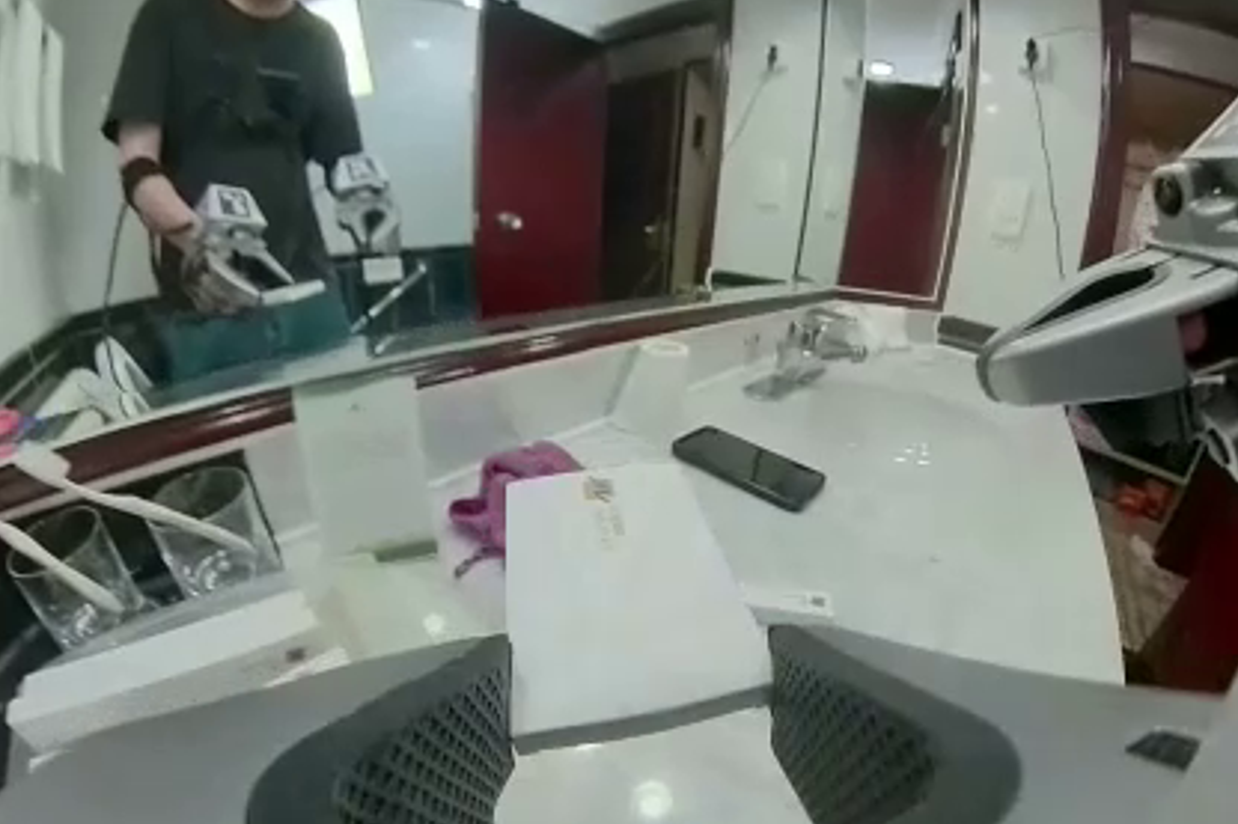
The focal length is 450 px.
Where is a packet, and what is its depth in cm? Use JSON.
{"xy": [620, 596], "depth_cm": 11.7}
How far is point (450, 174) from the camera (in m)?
1.990
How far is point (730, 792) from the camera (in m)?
0.188
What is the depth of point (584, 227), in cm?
200.3
